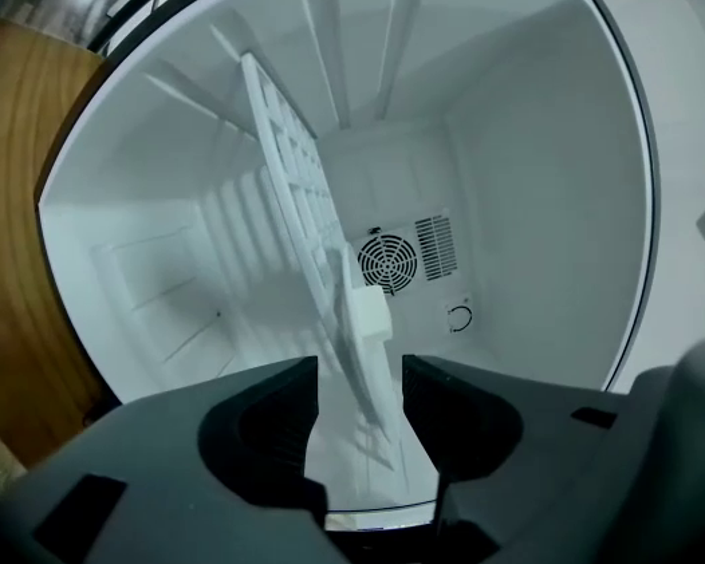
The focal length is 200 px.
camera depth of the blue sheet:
No blue sheet in this image
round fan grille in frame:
Yes
